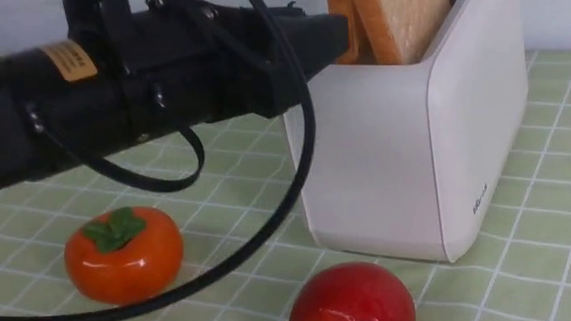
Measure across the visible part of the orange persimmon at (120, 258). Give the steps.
True size ~ 8.9 cm
Edge pixels: (72, 282), (178, 230)
Apparent size = sqrt((178 - 72)**2 + (282 - 230)**2) = 118 px
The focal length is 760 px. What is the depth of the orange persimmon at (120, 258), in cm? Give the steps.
Depth = focal length * true size / apparent size = 760 * 8.9 / 118 = 57.3 cm
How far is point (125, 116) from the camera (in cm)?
36.3
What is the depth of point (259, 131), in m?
0.806
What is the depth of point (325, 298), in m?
0.462
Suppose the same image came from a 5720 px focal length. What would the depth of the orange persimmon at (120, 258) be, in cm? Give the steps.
Depth = focal length * true size / apparent size = 5720 * 8.9 / 118 = 431.4 cm
